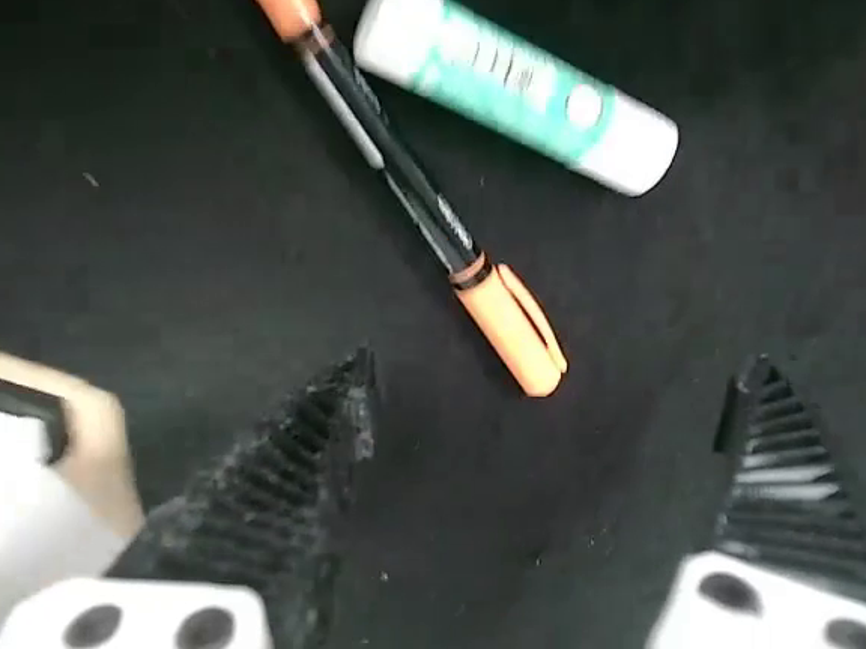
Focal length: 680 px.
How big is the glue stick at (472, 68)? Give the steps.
True size ≈ 9.0 cm
Endpoints: (364, 10), (664, 173)
Size in pixels = sqrt((664 - 364)^2 + (173 - 10)^2) = 341 px
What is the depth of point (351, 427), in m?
0.116
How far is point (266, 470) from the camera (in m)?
0.098
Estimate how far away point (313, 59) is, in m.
0.159
